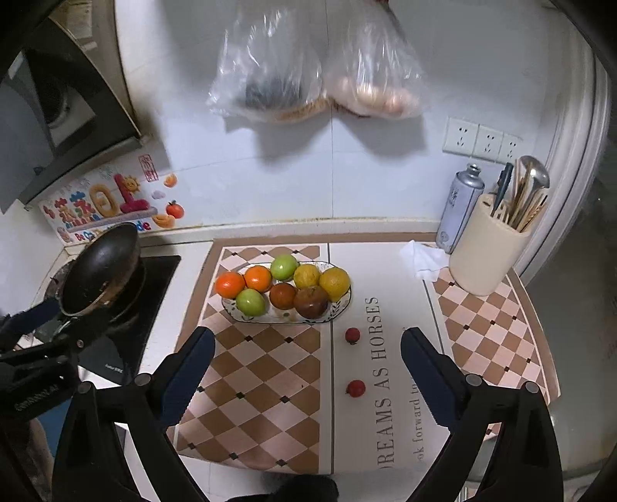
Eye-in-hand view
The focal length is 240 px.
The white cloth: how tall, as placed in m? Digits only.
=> 0.017
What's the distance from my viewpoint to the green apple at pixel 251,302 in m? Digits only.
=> 0.448
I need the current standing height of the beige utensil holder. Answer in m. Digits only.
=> 0.197
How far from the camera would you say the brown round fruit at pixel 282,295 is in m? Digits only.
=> 0.451
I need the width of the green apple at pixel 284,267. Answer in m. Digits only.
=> 0.050
